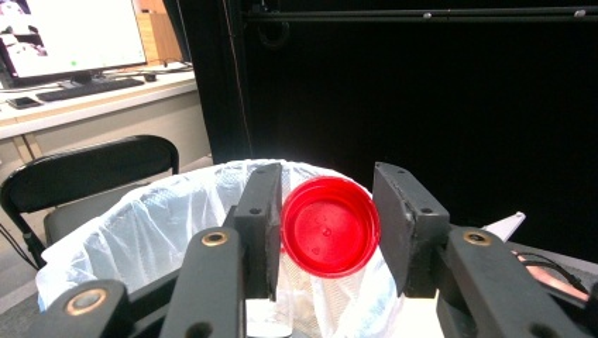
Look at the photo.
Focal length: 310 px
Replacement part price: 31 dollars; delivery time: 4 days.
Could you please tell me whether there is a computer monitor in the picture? Yes, there is.
Identify the one closer to the camera: the surface at (284, 79) or the red cap at (329, 226). Answer in a sentence. Between the red cap at (329, 226) and the surface at (284, 79), the nearer to the camera turns out to be the red cap at (329, 226).
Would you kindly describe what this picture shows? A dark gripper holds a round red object that looks like a cap or lid over a bin lined with a whitish plastic bag, with a folding chair and a monitor on a desk to the left and a black backdrop behind.
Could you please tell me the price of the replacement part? The replacement part costs 31 dollars.
Any idea how far the surface at (33, 65) is from the surface at (284, 79)? Answer in a sentence. The distance of the surface at (33, 65) from the surface at (284, 79) is about 3.7 ft.
